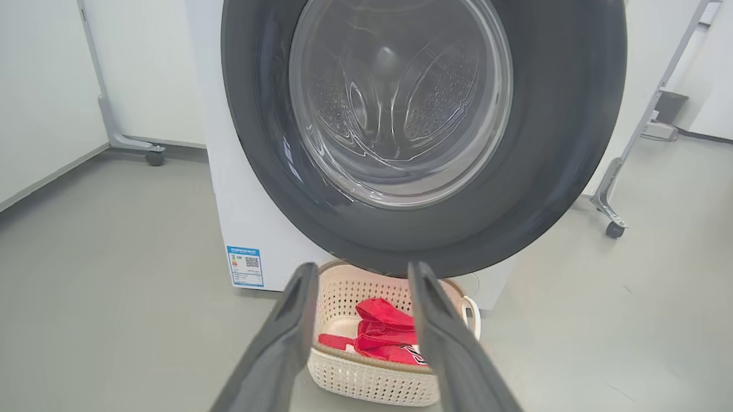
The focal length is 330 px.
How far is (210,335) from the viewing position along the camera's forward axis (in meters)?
0.57

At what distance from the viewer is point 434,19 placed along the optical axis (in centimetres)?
49.3

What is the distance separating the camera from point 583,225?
1280 mm

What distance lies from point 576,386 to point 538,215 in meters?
0.54

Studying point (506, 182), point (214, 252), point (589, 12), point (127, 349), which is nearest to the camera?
point (589, 12)

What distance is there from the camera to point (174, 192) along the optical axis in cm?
95.3

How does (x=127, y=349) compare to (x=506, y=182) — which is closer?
(x=506, y=182)

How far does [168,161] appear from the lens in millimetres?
1118

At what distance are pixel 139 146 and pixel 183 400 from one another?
92.3 centimetres

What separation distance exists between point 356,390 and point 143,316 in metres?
0.41

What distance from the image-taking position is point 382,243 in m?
0.49

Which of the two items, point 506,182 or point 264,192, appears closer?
point 506,182

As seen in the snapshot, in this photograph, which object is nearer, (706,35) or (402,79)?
(402,79)

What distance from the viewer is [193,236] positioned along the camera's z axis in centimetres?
79.9

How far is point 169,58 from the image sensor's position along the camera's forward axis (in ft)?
3.18

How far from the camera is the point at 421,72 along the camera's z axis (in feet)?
1.76

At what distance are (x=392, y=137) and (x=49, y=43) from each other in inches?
37.90

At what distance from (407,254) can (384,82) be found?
28.3cm

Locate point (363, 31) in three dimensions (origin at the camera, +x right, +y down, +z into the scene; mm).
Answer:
(-3, -261, 516)

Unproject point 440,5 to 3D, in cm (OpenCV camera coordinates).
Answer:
(10.3, -27.9, 48.0)

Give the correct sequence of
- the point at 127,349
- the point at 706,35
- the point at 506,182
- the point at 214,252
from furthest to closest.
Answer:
the point at 706,35 > the point at 214,252 > the point at 127,349 > the point at 506,182

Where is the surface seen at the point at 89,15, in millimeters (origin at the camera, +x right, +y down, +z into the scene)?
(-782, -544, 924)

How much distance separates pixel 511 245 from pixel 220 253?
2.110ft
